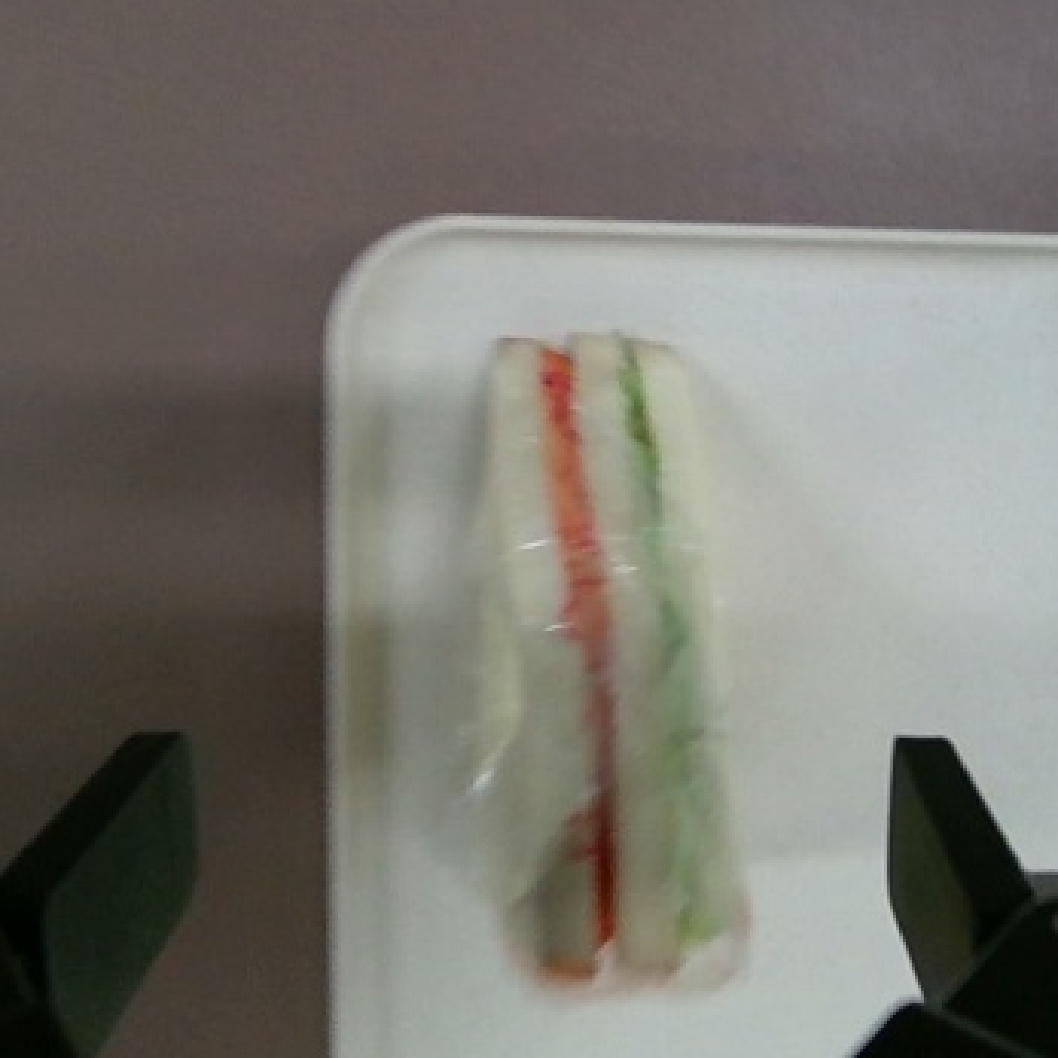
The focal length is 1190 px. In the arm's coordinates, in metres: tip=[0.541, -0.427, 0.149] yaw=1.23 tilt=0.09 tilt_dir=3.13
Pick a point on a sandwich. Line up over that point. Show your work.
Sandwich: at (605, 629)
Going straight down, the gripper lands at: (593, 578)
Offset right in the picture: about 0.003 m
Offset up in the picture: about -0.008 m
Picture right, in the arm's axes = (cos(yaw), sin(yaw)) = (cos(1.23), sin(1.23)) = (0.334, 0.942)
Picture up, in the arm's axes = (-sin(yaw), cos(yaw)) = (-0.942, 0.334)
Move = offset right * picture right + offset up * picture up = 0.003 * (0.334, 0.942) + (-0.008) * (-0.942, 0.334) = (0.009, 0.000) m
Target = tip + move = (0.541, -0.427) + (0.009, 0.000) = (0.550, -0.427) m
Length of the move = sqrt(0.009^2 + 0.000^2) = 0.009 m
Lined up to begin with (within 0.02 m)? 0.009 < 0.02, so yes
